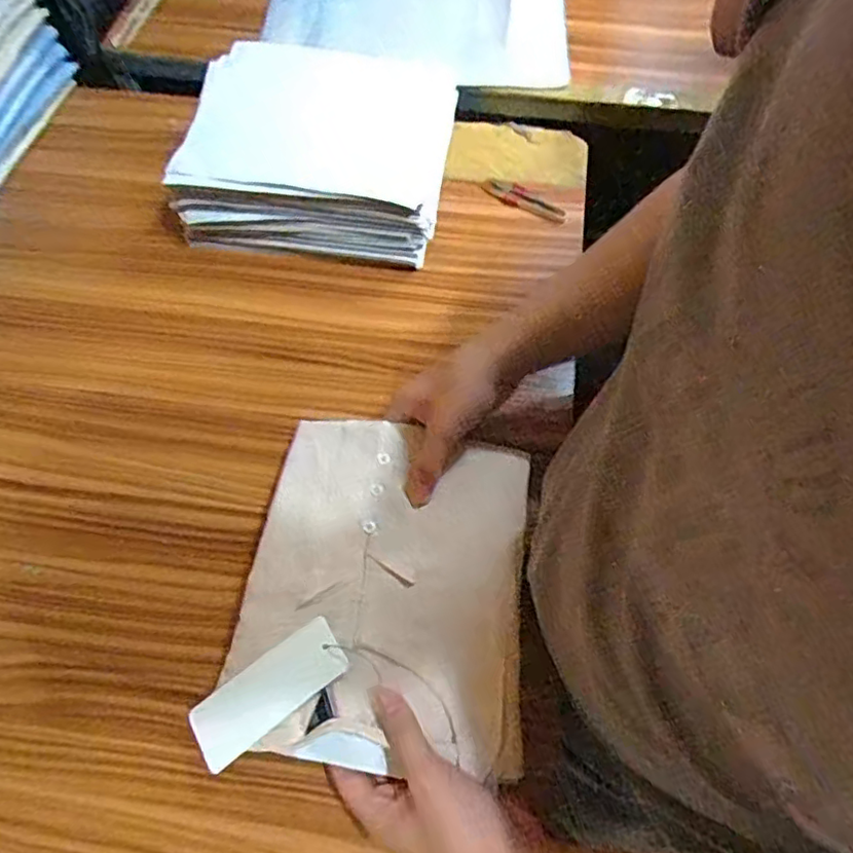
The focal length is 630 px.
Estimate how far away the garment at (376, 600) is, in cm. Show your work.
Edge pixels: (376, 421), (376, 774)
Real size ≈ 26.8 cm
Size in pixels = 774 - 421 = 353 px
Distance from the camera = focal length × real size / size in pixels = 630 × 26.8 / 353 = 47.8 cm
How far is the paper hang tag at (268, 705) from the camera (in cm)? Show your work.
Edge pixels: (198, 746), (335, 638)
Real size ≈ 12.5 cm
Size in pixels = √((335 - 198)² + (746 - 638)²) = 174 px
Distance from the camera = focal length × real size / size in pixels = 630 × 12.5 / 174 = 45.3 cm
